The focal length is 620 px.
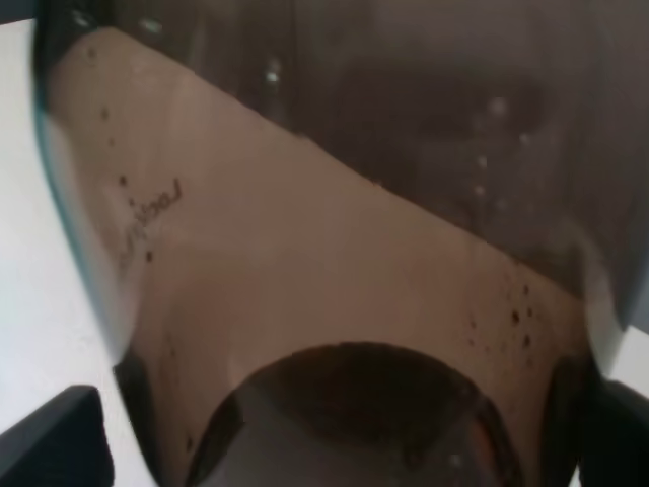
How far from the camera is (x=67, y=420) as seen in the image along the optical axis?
10.9 cm

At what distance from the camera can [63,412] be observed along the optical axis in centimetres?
10.9

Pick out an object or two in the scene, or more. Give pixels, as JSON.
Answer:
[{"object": "bottle", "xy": [335, 254]}]

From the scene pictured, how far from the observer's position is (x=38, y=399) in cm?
21.6

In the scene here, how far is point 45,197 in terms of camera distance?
1.000 feet

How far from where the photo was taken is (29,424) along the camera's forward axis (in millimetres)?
102

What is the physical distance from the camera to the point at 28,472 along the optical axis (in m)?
0.099

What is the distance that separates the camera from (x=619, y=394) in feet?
0.373

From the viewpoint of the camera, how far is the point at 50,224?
29.0 cm

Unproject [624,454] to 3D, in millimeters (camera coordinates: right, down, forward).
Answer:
(52, 37, 110)

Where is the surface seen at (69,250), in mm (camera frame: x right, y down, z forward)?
(-114, 2, 276)
